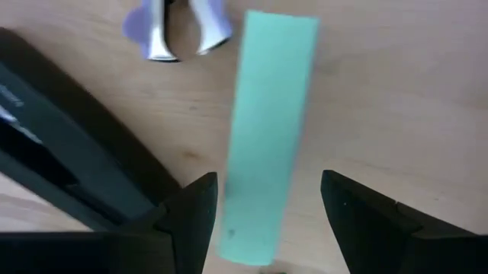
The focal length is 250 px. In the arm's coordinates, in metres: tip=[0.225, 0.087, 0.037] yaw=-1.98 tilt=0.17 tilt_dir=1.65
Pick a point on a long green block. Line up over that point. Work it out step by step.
Long green block: at (268, 137)
Where the gripper would land: (268, 180)
Gap right in the image ≈ -0.001 m
Gap up in the image ≈ 0.019 m
Image right, in the arm's axes = (cos(yaw), sin(yaw)) = (cos(-1.98), sin(-1.98)) = (-0.398, -0.917)
Image up, in the arm's axes = (-sin(yaw), cos(yaw)) = (0.917, -0.398)
Move = gap right × image right + gap up × image up = -0.001 × (-0.398, -0.917) + 0.019 × (0.917, -0.398) = (0.018, -0.007) m
Target = tip + move = (0.225, 0.087) + (0.018, -0.007) = (0.243, 0.080) m
Length of the move = √(0.018² + (-0.007)²) = 0.019 m
Lined up before the move (within 0.02 m)? 0.019 < 0.02, so yes
